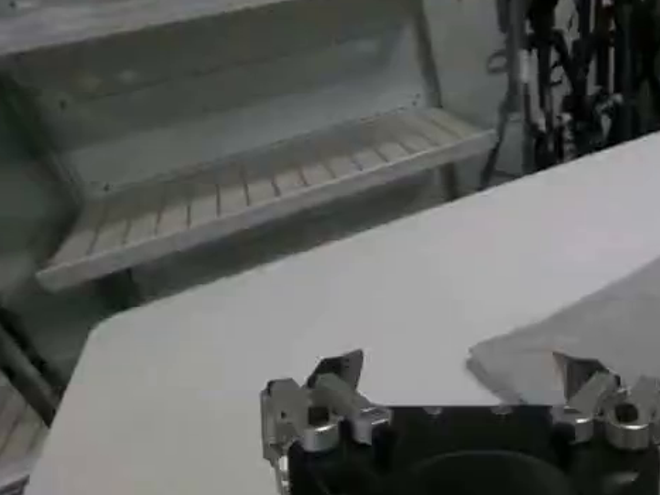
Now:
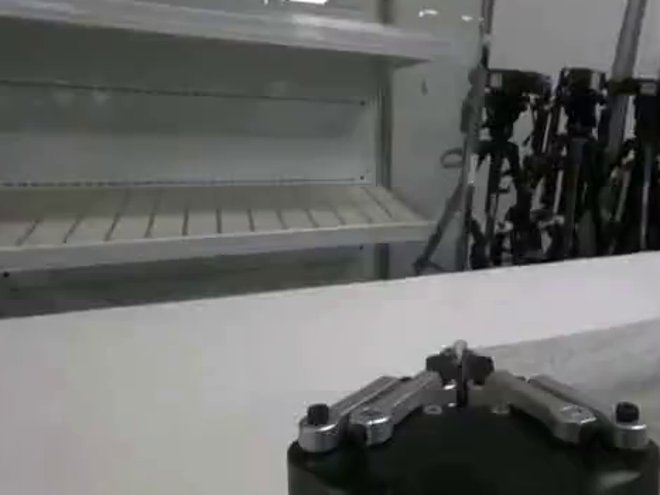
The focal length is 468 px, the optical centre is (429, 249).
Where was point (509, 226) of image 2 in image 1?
[567, 117]
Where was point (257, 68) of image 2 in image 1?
[293, 20]
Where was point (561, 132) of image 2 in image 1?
[606, 4]
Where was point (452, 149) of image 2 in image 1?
[496, 51]
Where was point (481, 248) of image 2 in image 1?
[543, 144]
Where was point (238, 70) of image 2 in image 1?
[276, 27]
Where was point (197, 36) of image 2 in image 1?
[244, 8]
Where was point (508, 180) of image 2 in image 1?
[559, 70]
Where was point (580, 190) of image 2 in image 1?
[634, 62]
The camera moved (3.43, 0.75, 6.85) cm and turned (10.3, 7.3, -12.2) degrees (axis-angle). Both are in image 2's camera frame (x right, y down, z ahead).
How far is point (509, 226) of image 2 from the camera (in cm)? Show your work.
Same point in image 1: (567, 117)
Lens distortion: small
Corrected for the turn = (567, 117) rotated by (-10.3, -7.3, 12.2) degrees = (516, 230)
Disparity in x = 516 - 509 = 7 px, too small to triangulate
Depth: about 118.0 cm
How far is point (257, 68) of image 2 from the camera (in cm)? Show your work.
Same point in image 1: (293, 20)
Lens distortion: small
Corrected for the turn = (293, 20) rotated by (-10.3, -7.3, 12.2) degrees = (281, 82)
Disparity in x = 281 - 257 = 24 px
Pixels from centre = 281 - 429 = -148 px
Depth = (focal length * move right - pixels from centre * move ahead) / disparity = (468 * 3.43 - (-148) * 6.85) / 24 = (1605.24 - (-1013.8)) / 24 = 2619.04 / 24 = 109.1 cm
